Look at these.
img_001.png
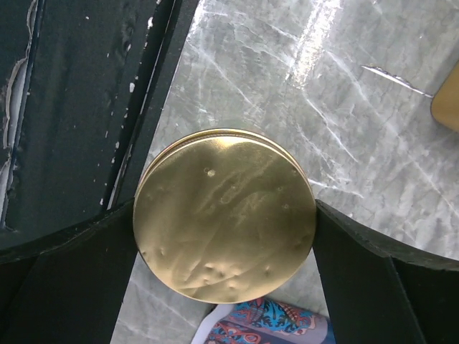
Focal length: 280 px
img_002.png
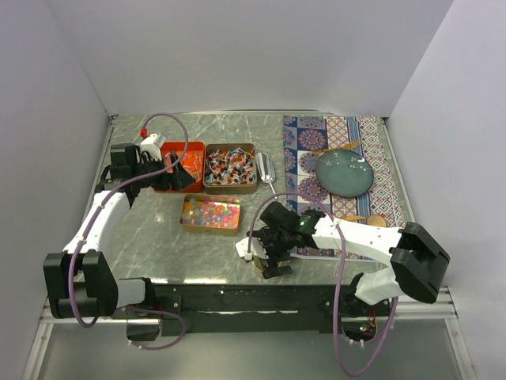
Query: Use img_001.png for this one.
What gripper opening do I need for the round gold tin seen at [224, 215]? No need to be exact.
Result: ~3 inches.
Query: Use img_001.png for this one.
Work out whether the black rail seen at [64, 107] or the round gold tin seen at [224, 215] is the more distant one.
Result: The black rail.
